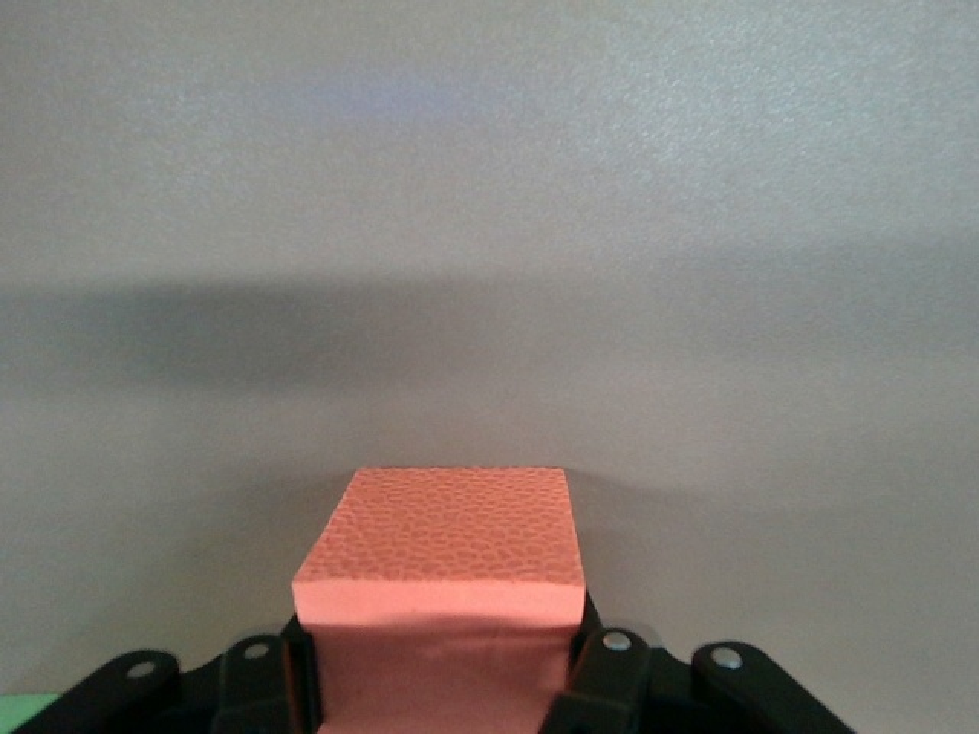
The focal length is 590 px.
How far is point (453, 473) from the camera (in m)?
0.168
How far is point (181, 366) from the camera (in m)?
0.164
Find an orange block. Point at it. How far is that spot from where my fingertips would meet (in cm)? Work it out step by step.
Where the fingertips would meet: at (454, 584), depth ≈ 16.4 cm
Orange block: at (439, 584), depth ≈ 11.6 cm
Forward = object depth - fingertip depth = 11.6 - 16.4 = -4.8 cm
Right of the fingertips ≈ 0.0 cm
Down from the fingertips ≈ -1.7 cm
Distance = √(forward² + right² + down²) = √((-4.8)² + 0.0² + (-1.7)²) = 5.1 cm
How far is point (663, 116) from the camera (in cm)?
14.6
